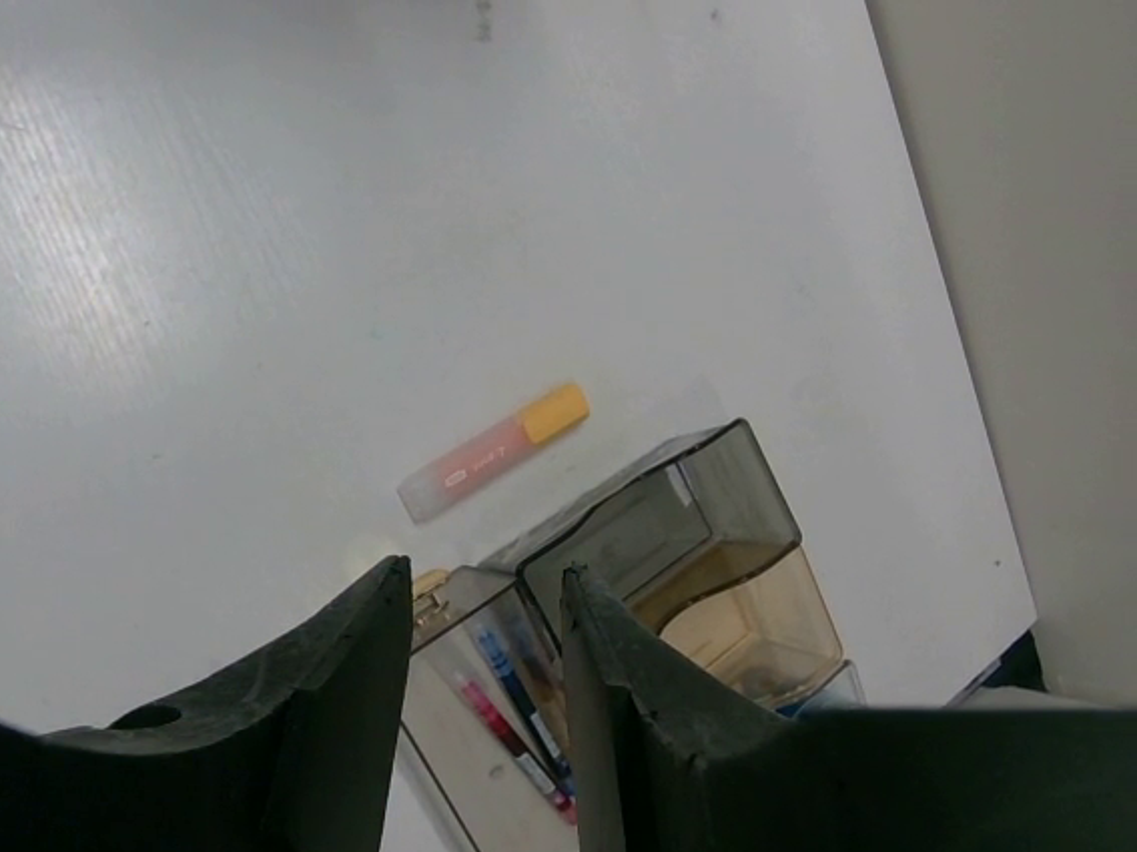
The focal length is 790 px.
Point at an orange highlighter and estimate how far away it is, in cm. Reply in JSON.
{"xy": [498, 452], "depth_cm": 41.6}
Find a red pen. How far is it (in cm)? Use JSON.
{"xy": [508, 736], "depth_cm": 42.6}
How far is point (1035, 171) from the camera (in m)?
0.512
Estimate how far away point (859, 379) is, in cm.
55.5
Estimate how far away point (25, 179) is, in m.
0.331
